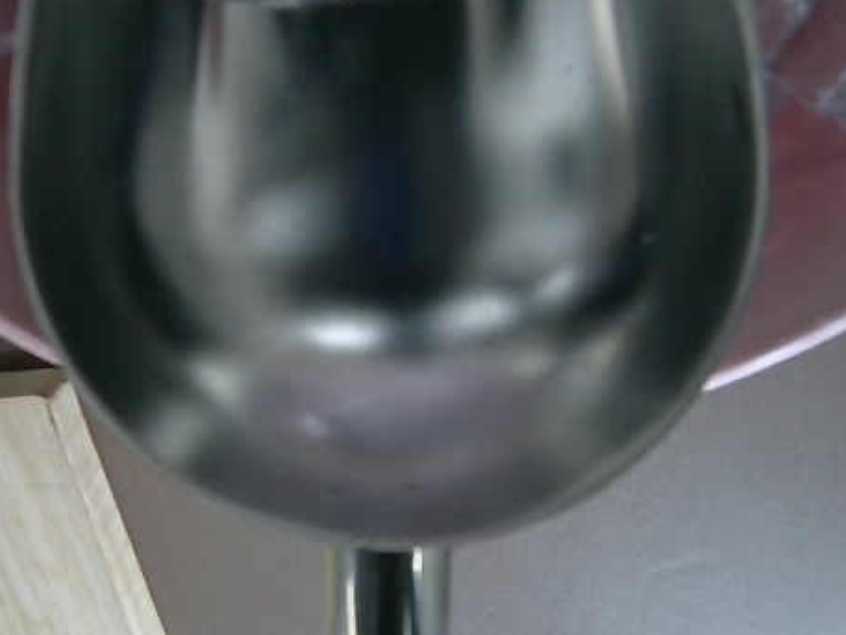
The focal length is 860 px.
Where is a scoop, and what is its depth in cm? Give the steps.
Location: (389, 258)
Edge pixels: (24, 258), (752, 258)
Apparent size = 752 - 24 = 728 px
Real size ~ 10.5 cm
Depth = focal length * real size / apparent size = 860 * 10.5 / 728 = 12.4 cm
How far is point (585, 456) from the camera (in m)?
0.122
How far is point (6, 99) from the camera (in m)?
0.165
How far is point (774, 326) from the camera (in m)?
0.157
